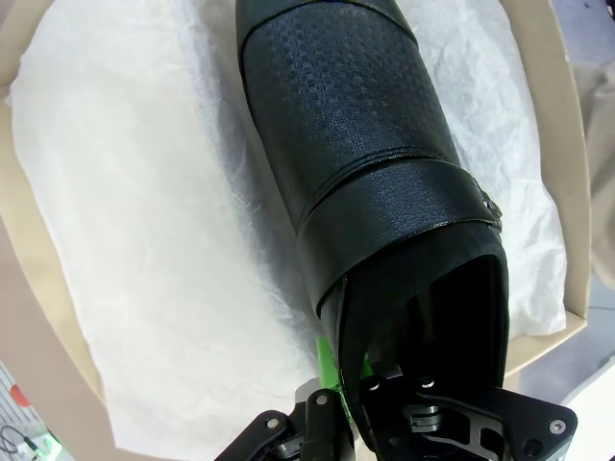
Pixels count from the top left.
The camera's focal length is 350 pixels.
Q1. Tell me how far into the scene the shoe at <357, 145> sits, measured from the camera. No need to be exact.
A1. 10cm

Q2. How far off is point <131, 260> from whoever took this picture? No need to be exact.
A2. 20cm

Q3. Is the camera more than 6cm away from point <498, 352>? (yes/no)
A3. yes

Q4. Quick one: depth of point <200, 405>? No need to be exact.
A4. 22cm

